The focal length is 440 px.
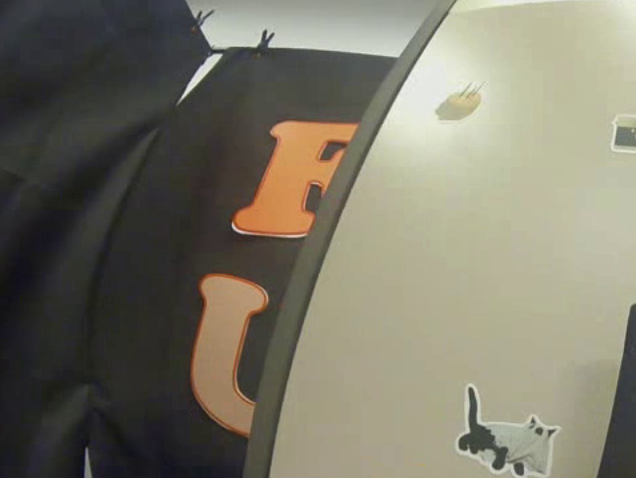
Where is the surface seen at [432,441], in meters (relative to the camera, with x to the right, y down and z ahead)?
(0.056, 0.128, 0.208)

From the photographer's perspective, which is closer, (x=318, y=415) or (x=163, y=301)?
(x=318, y=415)

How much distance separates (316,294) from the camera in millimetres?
280

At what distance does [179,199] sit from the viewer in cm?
93.4

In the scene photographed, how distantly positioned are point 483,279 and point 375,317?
0.071 meters

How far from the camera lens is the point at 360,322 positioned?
0.847 feet

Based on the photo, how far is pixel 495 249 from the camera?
238 mm

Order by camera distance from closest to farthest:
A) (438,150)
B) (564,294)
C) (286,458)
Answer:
(564,294)
(286,458)
(438,150)

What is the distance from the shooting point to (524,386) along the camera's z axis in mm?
195

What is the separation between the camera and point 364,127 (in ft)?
1.099

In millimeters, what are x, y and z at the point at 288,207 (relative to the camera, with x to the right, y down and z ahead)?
(-63, -72, 879)

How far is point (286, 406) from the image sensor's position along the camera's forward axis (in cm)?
25.5

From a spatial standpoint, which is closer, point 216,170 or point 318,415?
point 318,415

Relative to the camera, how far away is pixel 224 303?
833mm

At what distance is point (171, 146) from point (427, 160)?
84.3 centimetres

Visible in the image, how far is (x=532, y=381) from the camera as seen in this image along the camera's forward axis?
0.637ft

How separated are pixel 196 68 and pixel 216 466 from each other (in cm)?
109.0

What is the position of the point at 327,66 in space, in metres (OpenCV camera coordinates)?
(-0.018, -0.498, 1.037)

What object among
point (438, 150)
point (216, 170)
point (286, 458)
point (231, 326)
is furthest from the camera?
point (216, 170)

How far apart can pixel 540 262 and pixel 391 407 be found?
0.131m

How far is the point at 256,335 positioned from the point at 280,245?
0.200 meters

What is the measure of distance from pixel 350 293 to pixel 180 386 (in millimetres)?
687

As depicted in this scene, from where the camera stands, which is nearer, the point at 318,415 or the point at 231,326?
the point at 318,415
